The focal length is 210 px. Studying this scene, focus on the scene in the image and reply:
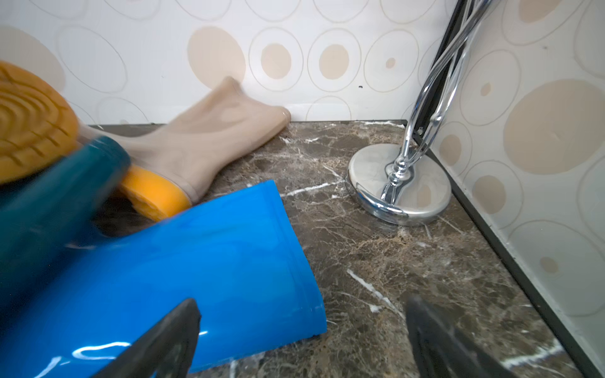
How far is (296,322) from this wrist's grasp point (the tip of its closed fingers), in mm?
80

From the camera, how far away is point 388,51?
401 millimetres

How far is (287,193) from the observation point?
1.003 ft

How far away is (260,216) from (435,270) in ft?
0.654

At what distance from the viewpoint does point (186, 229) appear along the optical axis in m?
0.219

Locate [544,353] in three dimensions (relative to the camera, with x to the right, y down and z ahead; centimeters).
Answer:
(21.3, 13.6, 18.5)

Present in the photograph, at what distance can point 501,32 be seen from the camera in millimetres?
312

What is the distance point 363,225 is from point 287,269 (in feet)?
0.425

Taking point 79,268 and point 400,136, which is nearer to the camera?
point 79,268

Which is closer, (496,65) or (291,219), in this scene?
(291,219)

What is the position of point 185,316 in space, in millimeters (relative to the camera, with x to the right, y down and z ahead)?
(-47, 49, 86)

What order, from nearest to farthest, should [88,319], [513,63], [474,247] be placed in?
[88,319], [474,247], [513,63]

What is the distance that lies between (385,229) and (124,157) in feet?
1.022

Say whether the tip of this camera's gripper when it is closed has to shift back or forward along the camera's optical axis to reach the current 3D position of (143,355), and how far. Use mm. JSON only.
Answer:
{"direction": "back", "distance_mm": 30}

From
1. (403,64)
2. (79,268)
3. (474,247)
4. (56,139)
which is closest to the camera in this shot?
(79,268)

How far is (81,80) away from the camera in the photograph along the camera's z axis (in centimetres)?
40.6

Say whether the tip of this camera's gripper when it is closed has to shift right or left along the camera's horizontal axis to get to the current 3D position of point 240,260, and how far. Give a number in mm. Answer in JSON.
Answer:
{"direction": "left", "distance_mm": 55}

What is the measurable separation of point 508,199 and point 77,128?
0.565 m

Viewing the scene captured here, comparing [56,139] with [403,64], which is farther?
[403,64]

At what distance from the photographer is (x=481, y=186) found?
1.154 feet

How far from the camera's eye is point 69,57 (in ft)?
1.254

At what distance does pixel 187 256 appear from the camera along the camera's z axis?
0.192 metres

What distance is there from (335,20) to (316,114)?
0.162 metres

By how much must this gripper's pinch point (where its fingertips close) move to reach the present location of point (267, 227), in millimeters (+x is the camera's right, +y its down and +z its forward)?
(-35, -13, 121)

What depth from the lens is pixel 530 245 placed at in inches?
11.09

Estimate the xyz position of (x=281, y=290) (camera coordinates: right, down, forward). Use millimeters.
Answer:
(-16, 77, 169)

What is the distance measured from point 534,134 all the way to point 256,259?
1.234 feet
